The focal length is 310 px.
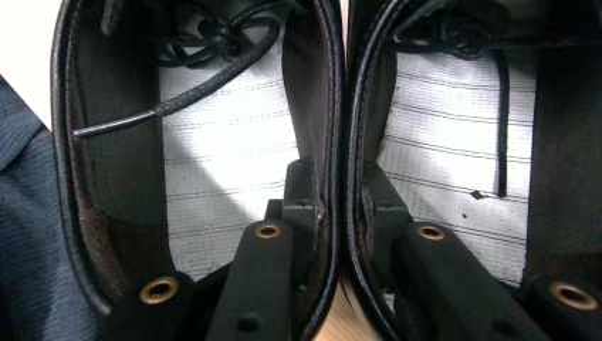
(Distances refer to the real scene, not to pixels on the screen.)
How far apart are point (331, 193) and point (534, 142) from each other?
135mm

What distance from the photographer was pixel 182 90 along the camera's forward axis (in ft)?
0.57

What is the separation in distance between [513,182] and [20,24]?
0.996 feet

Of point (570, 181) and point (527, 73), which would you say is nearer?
point (570, 181)

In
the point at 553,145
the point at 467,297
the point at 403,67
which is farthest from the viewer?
the point at 403,67

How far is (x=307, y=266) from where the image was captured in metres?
0.08

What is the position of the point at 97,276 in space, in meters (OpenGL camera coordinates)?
(-0.055, -0.029, -0.083)

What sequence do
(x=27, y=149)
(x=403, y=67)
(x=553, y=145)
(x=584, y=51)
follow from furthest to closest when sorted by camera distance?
(x=27, y=149) > (x=403, y=67) > (x=553, y=145) > (x=584, y=51)

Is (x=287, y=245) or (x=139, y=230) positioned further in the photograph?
(x=139, y=230)

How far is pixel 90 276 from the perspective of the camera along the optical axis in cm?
8.2

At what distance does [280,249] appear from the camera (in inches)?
2.53

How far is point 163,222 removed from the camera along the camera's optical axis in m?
0.17

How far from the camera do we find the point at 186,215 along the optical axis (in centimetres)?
17.0

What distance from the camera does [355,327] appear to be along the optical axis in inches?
5.71

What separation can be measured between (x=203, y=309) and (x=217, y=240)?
0.11m

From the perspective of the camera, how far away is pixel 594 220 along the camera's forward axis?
105mm

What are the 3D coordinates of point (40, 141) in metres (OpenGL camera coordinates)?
(-0.181, 0.020, -0.214)

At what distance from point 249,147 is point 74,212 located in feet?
0.31

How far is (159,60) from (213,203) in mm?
83

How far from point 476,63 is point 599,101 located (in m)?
0.06

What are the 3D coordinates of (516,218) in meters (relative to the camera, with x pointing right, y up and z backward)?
(0.108, -0.024, -0.153)

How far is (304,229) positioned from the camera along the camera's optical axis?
76mm

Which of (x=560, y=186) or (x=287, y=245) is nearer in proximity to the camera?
(x=287, y=245)
